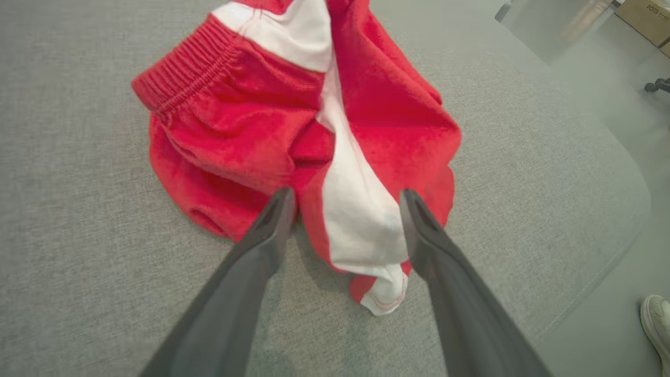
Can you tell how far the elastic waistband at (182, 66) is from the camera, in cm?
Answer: about 10.9cm
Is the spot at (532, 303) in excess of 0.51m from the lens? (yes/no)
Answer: no
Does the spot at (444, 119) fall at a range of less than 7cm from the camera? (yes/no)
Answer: no
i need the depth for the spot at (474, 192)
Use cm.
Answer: about 22.5cm
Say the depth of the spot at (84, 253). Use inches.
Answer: about 5.2in
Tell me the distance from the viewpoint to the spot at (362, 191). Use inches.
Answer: about 4.7in
